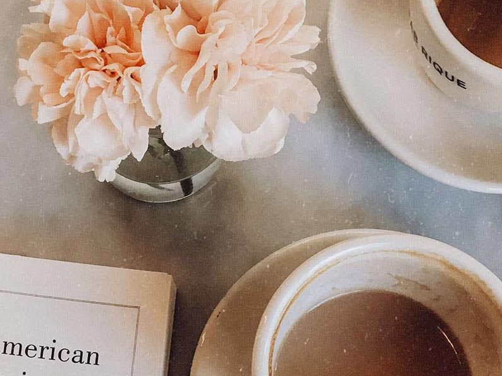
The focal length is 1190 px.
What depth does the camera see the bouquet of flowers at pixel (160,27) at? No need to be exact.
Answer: 41 cm
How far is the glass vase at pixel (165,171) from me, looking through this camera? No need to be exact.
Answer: 51 cm
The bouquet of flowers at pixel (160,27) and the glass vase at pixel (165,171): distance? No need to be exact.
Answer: 11 cm
